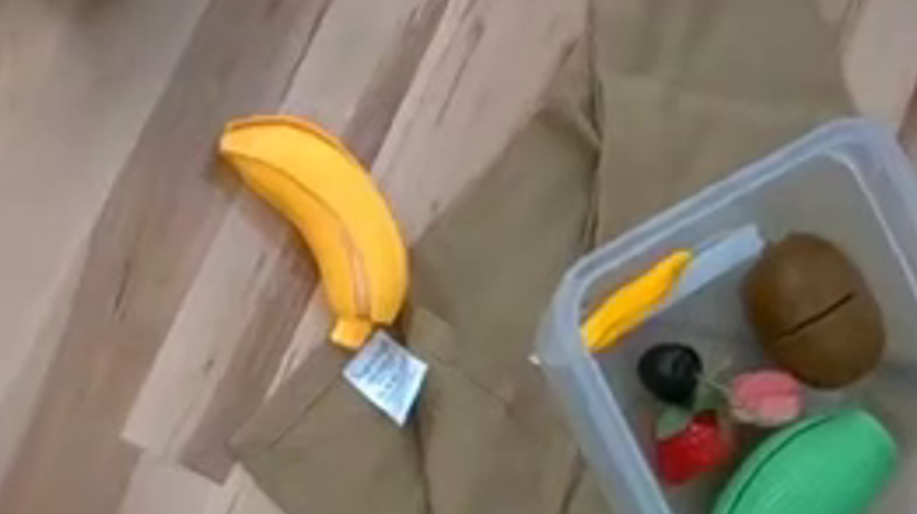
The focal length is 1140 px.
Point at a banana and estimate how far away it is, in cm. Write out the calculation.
Position in the image: (302, 169)
Opposite edges: (266, 118), (391, 324)
Size in pixels = sqrt((391 - 266)^2 + (324 - 118)^2) = 241 px
Real size ≈ 9.2 cm
Depth = focal length * real size / size in pixels = 1140 * 9.2 / 241 = 43.5 cm
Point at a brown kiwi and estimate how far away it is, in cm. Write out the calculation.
Position in the image: (806, 298)
Opposite edges: (773, 243), (851, 380)
Size in pixels = sqrt((851 - 773)^2 + (380 - 243)^2) = 158 px
Real size ≈ 6.5 cm
Depth = focal length * real size / size in pixels = 1140 * 6.5 / 158 = 46.9 cm
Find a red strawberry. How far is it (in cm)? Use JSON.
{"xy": [698, 445], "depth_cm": 45.9}
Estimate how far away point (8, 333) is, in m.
0.422
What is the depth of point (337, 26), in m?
0.469
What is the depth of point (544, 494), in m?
0.461
